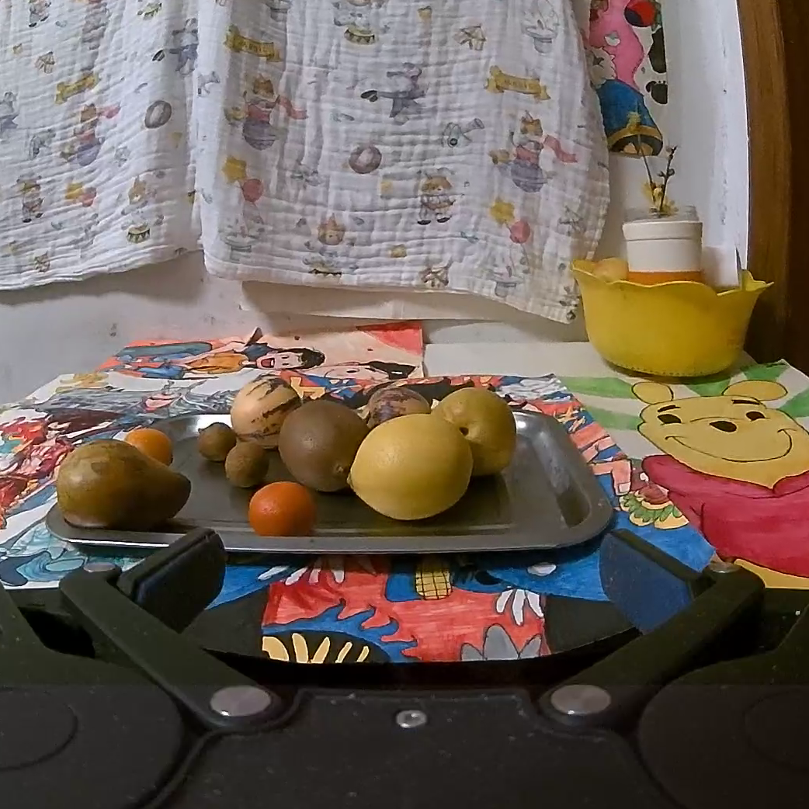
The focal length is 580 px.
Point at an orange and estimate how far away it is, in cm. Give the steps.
Position in the image: (281, 507)
Edges: (248, 509), (316, 509)
Size in pixels = 316 - 248 = 68 px
True size ≈ 3.4 cm
Distance from the camera = focal length × true size / size in pixels = 580 × 3.4 / 68 = 29.0 cm
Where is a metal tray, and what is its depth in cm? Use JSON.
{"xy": [569, 480], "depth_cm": 31.5}
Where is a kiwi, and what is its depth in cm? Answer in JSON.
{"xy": [323, 442], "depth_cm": 32.4}
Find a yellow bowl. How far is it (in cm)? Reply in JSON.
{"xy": [665, 324], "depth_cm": 48.8}
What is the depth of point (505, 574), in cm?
25.2
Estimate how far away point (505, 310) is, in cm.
67.5
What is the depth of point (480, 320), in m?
0.682
